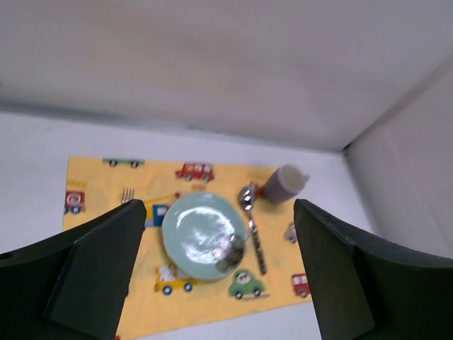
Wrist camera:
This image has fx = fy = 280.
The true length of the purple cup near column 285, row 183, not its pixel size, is 0.111 metres.
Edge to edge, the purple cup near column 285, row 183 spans 0.078 metres.
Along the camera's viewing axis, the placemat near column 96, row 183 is 0.576 metres out.
